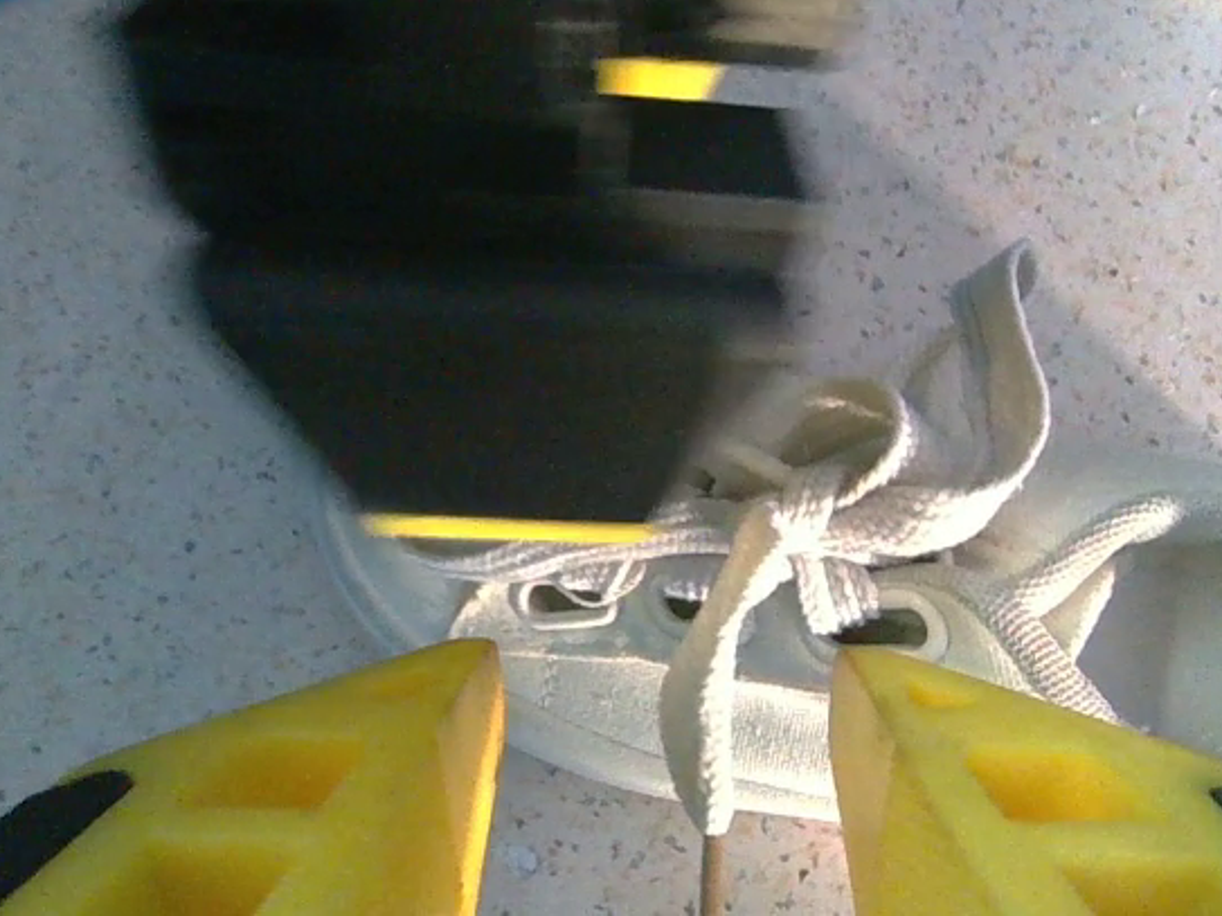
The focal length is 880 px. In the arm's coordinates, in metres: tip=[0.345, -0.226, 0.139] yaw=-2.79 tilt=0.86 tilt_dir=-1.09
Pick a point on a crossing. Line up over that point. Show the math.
Crossing: pixel (800, 514)
Going straight down, the gripper lands at: (721, 705)
Error right in the picture ~ 0.016 m
Error up in the picture ~ 0.026 m
Picture right, in the arm's axes = (cos(yaw), sin(yaw)) = (cos(-2.79), sin(-2.79)) = (-0.939, -0.344)
Picture up, in the arm's axes = (-sin(yaw), cos(yaw)) = (0.344, -0.939)
Move = error right * picture right + error up * picture up = 0.016 * (-0.939, -0.344) + 0.026 * (0.344, -0.939) = (-0.006, -0.030) m
Goal = tip + move = (0.345, -0.226) + (-0.006, -0.030) = (0.339, -0.256) m
Length of the move = sqrt((-0.006)**2 + (-0.030)**2) = 0.031 m
Already lined up (within 0.02 m)? 0.031 >= 0.02, so no
